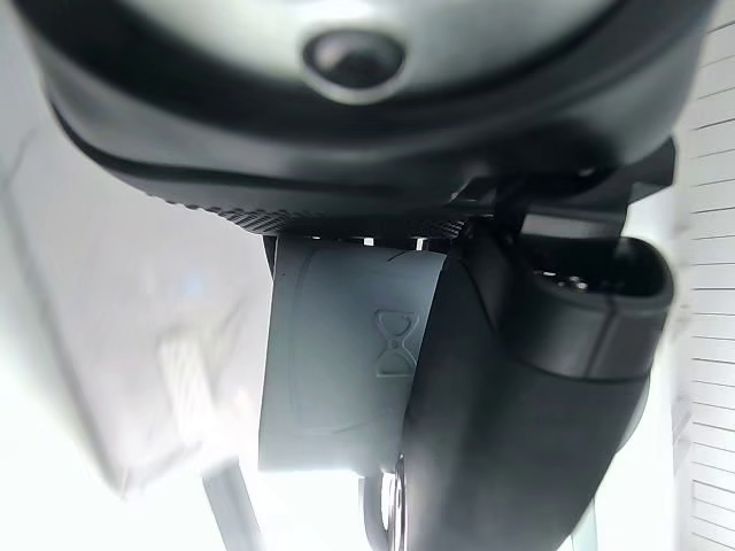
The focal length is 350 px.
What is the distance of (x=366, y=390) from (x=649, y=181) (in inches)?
2.94

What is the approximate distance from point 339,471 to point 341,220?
65 mm

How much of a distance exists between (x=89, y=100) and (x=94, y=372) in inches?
30.14

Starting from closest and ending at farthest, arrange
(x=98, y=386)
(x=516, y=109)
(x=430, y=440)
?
(x=516, y=109)
(x=430, y=440)
(x=98, y=386)

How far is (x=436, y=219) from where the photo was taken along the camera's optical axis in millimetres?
72

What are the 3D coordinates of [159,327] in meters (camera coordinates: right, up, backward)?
(-0.433, -0.071, -0.668)

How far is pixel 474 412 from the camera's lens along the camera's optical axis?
63 mm

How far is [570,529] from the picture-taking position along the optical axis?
66 millimetres

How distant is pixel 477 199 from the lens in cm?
6.1

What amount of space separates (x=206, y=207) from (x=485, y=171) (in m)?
0.055

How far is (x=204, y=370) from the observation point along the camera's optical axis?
71.8 cm

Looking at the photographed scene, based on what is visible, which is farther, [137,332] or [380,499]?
[137,332]

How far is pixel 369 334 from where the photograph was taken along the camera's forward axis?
0.093 m

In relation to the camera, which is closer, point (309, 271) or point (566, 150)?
point (566, 150)

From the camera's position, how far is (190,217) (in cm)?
68.6

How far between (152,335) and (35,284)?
0.191m

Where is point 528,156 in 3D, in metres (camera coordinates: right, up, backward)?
(0.022, 0.021, -0.053)

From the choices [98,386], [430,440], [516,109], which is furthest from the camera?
[98,386]

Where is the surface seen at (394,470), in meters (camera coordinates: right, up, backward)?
(0.003, -0.048, -0.092)

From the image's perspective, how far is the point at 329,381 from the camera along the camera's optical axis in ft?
0.300

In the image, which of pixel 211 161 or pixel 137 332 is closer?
pixel 211 161

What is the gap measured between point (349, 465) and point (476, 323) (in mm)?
57

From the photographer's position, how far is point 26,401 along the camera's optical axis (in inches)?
21.06
